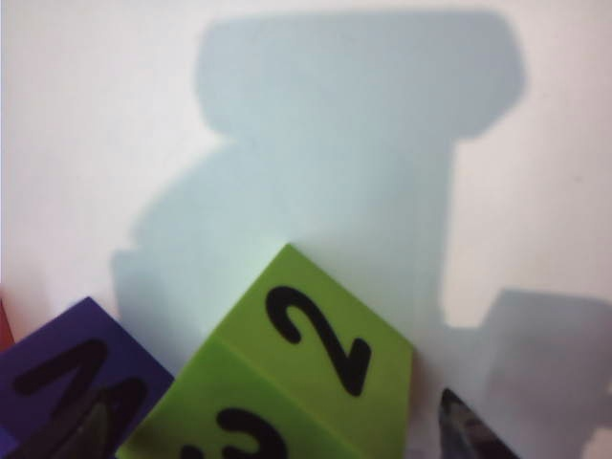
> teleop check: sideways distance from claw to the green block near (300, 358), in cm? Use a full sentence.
The horizontal offset in the image from the tool tip to the green block near (300, 358) is 0.6 cm right.
